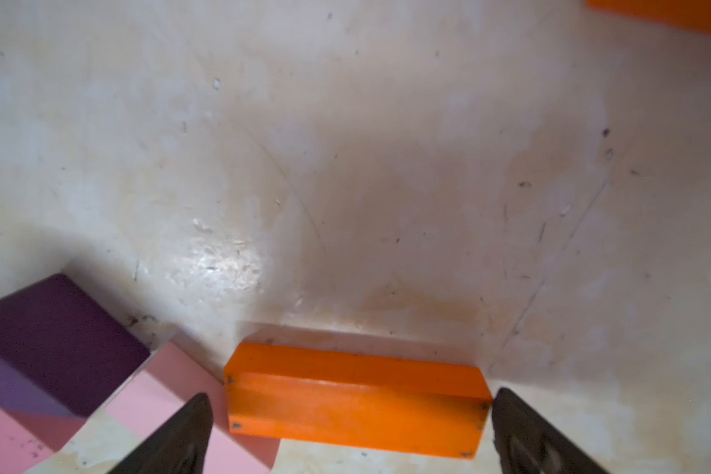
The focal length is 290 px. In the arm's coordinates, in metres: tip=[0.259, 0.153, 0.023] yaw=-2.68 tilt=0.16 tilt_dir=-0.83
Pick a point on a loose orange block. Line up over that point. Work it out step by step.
Loose orange block: pixel (355, 405)
Where the gripper would land: (345, 410)
Offset right in the picture ≈ 0.004 m
Offset up in the picture ≈ 0.003 m
Picture right, in the arm's axes = (cos(yaw), sin(yaw)) = (cos(-2.68), sin(-2.68)) = (-0.895, -0.445)
Picture up, in the arm's axes = (-sin(yaw), cos(yaw)) = (0.445, -0.895)
Move = offset right × picture right + offset up × picture up = 0.004 × (-0.895, -0.445) + 0.003 × (0.445, -0.895) = (-0.002, -0.004) m
Goal = tip + move = (0.259, 0.153) + (-0.002, -0.004) = (0.257, 0.149) m
Distance to move = √((-0.002)² + (-0.004)²) = 0.004 m
Lined up to begin with (within 0.02 m)? 0.004 < 0.02, so yes
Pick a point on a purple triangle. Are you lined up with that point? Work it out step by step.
Purple triangle: pixel (37, 344)
Where the gripper would land: (345, 410)
Offset right in the picture ≈ -0.095 m
Offset up in the picture ≈ 0.025 m
Picture right, in the arm's axes = (cos(yaw), sin(yaw)) = (cos(-2.68), sin(-2.68)) = (-0.895, -0.445)
Picture up, in the arm's axes = (-sin(yaw), cos(yaw)) = (0.445, -0.895)
Move = offset right × picture right + offset up × picture up = -0.095 × (-0.895, -0.445) + 0.025 × (0.445, -0.895) = (0.096, 0.020) m
Goal = tip + move = (0.259, 0.153) + (0.096, 0.020) = (0.355, 0.173) m
Distance to move = √(0.096² + 0.020²) = 0.098 m
Lined up (within 0.02 m)? 0.098 ≥ 0.02, so no
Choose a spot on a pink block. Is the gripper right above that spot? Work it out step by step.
Pink block: pixel (228, 463)
Where the gripper would land: (345, 410)
Offset right in the picture ≈ -0.045 m
Offset up in the picture ≈ -0.029 m
Picture right, in the arm's axes = (cos(yaw), sin(yaw)) = (cos(-2.68), sin(-2.68)) = (-0.895, -0.445)
Picture up, in the arm's axes = (-sin(yaw), cos(yaw)) = (0.445, -0.895)
Move = offset right × picture right + offset up × picture up = -0.045 × (-0.895, -0.445) + (-0.029) × (0.445, -0.895) = (0.027, 0.046) m
Goal = tip + move = (0.259, 0.153) + (0.027, 0.046) = (0.286, 0.199) m
Distance to move = √(0.027² + 0.046²) = 0.053 m
Lined up (within 0.02 m)? 0.053 ≥ 0.02, so no
